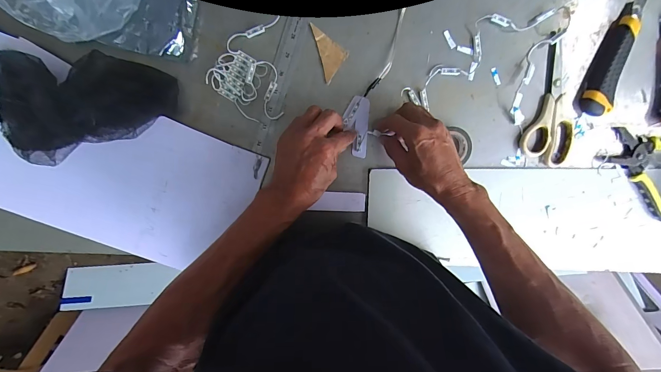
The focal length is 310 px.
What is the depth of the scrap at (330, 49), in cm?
43.3
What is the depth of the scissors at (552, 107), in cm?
46.4
